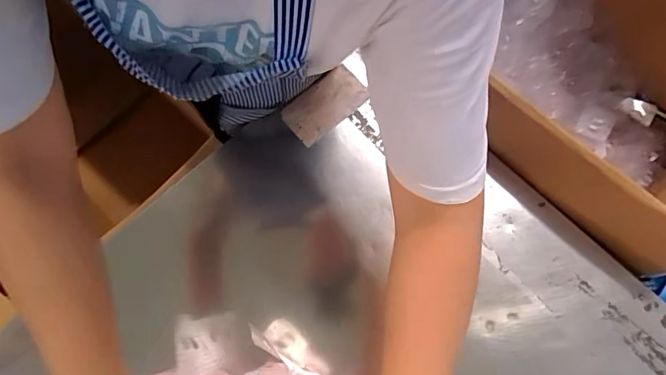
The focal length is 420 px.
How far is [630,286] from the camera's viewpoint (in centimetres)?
53.6

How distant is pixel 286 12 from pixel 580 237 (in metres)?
0.490

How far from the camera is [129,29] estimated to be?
1.024 feet

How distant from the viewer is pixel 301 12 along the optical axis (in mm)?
287

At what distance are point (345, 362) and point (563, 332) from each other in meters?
0.294

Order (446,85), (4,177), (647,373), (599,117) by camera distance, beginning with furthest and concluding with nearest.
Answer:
(599,117) > (647,373) > (4,177) > (446,85)

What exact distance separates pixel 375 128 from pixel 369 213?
0.127 metres

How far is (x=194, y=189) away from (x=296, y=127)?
283mm

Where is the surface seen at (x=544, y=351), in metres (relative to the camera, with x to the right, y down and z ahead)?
(0.265, 0.206, 0.523)

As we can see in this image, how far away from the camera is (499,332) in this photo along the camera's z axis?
53.4 cm

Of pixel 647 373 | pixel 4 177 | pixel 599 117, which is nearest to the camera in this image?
pixel 4 177

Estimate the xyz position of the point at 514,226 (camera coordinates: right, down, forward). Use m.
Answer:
(0.246, 0.053, 0.564)

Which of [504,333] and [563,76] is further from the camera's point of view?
[563,76]

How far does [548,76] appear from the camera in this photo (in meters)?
0.789

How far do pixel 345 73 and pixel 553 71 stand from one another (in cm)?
42.8

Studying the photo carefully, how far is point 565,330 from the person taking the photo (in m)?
0.527

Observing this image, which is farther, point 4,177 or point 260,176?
point 260,176

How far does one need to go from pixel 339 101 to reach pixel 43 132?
0.389m

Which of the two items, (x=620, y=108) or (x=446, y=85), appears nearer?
(x=446, y=85)

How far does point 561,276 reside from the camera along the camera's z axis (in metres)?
0.544

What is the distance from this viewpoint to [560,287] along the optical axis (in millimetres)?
542

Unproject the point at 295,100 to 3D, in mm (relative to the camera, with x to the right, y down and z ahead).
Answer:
(-55, -126, 610)

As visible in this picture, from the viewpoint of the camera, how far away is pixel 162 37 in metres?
0.314
